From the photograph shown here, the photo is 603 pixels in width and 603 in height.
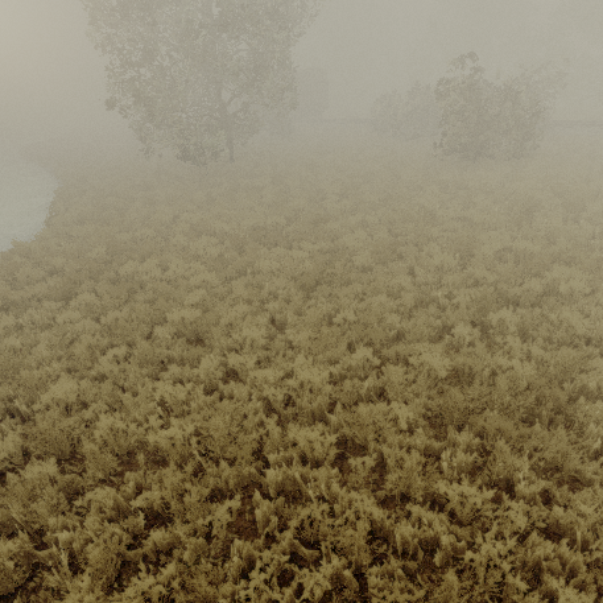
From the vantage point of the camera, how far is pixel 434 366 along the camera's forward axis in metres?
6.36

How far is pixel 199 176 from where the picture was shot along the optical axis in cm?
2380

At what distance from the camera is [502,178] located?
18138 millimetres

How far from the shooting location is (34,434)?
5738 millimetres

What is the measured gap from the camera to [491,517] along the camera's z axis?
424cm

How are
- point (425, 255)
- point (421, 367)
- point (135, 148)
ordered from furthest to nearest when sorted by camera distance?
point (135, 148)
point (425, 255)
point (421, 367)

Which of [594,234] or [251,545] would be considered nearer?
[251,545]

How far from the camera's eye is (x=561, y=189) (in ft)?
49.6

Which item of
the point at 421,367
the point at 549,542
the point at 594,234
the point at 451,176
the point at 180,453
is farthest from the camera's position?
the point at 451,176

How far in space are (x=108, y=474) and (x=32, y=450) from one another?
132 cm

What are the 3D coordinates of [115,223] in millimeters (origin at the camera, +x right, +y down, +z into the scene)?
(-6604, -2696, 15712)

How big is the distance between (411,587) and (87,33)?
2579cm

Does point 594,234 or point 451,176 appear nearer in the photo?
point 594,234

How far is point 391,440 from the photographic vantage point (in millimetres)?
5350

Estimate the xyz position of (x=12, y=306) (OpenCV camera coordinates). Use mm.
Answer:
(-6686, 173, 10137)

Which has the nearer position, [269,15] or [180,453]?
[180,453]

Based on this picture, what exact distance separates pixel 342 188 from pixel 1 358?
13823 mm

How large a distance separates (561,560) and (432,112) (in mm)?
30682

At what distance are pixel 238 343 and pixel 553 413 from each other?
17.0 feet

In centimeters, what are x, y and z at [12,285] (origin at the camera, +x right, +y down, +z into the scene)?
(-767, -36, 1168)
